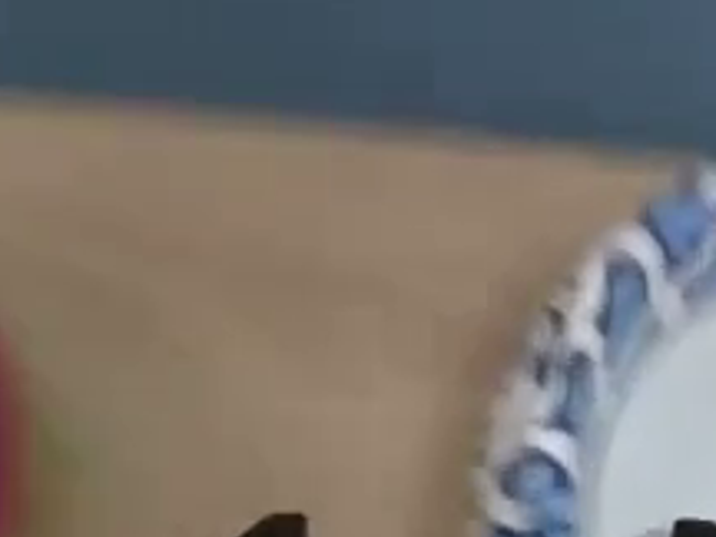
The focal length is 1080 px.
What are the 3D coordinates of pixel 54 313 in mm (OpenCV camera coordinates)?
(-87, 13, 311)

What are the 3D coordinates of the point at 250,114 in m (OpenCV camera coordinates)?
(-0.035, -0.049, 0.355)

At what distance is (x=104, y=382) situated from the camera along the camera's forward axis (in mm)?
307

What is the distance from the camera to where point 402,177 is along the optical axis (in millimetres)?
321

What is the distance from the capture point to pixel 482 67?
360 millimetres

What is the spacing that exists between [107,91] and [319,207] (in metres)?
0.09

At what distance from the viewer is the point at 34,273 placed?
313mm

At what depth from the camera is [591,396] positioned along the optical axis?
0.28 meters

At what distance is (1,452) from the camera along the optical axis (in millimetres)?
244

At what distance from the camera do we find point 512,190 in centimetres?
32.0

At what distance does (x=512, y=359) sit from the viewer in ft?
1.02

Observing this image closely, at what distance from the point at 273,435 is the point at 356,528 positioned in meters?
0.04

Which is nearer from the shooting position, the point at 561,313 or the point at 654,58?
the point at 561,313

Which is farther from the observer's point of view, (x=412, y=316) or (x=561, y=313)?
(x=412, y=316)

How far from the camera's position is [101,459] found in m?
0.30

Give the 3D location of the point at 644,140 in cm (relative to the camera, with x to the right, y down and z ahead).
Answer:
(9.5, -4.2, 35.8)

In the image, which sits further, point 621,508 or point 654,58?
point 654,58

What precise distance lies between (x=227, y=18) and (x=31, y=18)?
0.208 feet

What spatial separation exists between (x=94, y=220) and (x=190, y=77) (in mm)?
66

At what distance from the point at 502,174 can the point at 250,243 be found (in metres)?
0.08

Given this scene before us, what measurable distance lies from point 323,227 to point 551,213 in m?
0.07
